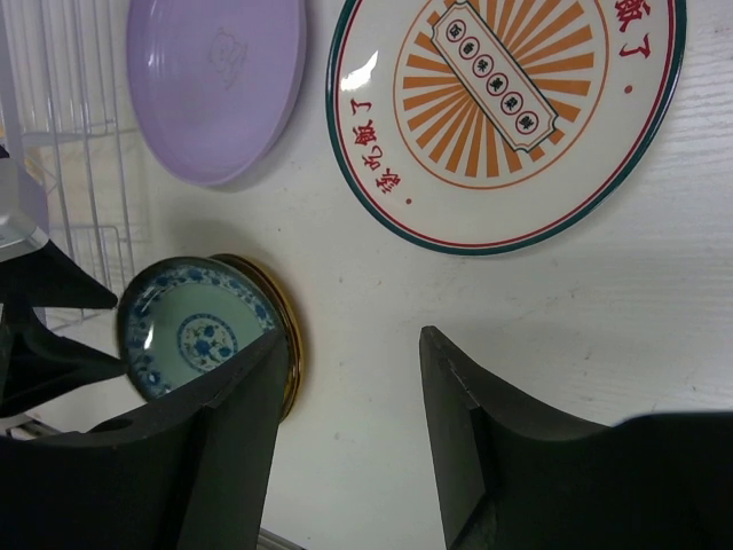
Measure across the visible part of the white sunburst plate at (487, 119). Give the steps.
Physical size ≈ 17.1 cm
Opposite edges: (329, 127), (659, 127)
Size in the image = 659 − 329 = 330 px
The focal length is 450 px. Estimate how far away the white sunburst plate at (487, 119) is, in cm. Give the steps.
Distance = focal length × physical size ÷ size in the image = 450 × 17.1 ÷ 330 = 23.3 cm
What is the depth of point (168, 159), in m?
0.389
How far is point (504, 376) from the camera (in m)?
0.265
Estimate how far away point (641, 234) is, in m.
0.215
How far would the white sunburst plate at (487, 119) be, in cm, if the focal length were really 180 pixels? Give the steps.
Distance = focal length × physical size ÷ size in the image = 180 × 17.1 ÷ 330 = 9.3 cm
